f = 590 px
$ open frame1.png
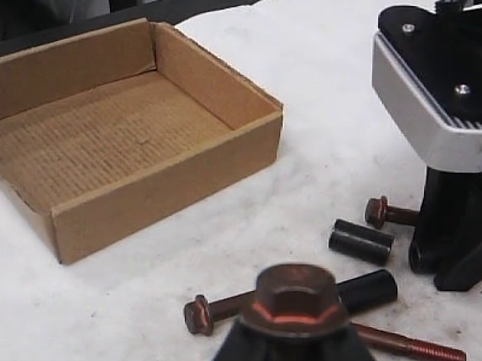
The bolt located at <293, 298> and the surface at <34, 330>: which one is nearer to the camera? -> Should be the bolt located at <293, 298>.
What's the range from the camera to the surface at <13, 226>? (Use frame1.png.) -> Depth: 34.6 cm.
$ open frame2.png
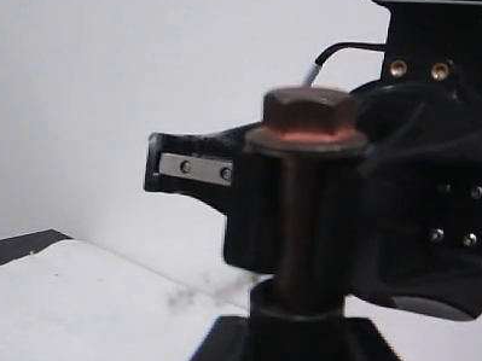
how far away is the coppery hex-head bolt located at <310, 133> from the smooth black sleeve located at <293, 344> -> They're about 3.6 cm apart.
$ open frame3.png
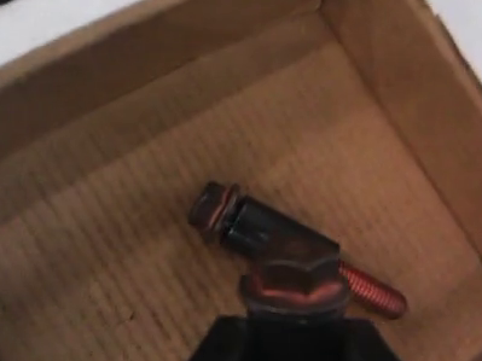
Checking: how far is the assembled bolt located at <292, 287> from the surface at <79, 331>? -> That's roughly 9.8 cm.
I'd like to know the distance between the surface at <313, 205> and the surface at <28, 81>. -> Around 9.4 cm.
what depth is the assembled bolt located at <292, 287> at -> About 10.3 cm from the camera.
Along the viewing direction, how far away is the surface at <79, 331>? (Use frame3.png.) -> About 17.9 cm.
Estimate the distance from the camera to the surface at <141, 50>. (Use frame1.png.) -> It's 46.2 cm away.
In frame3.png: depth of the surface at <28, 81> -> Looks like 15.6 cm.
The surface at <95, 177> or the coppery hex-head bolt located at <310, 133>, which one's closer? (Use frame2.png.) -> Looks like the coppery hex-head bolt located at <310, 133>.
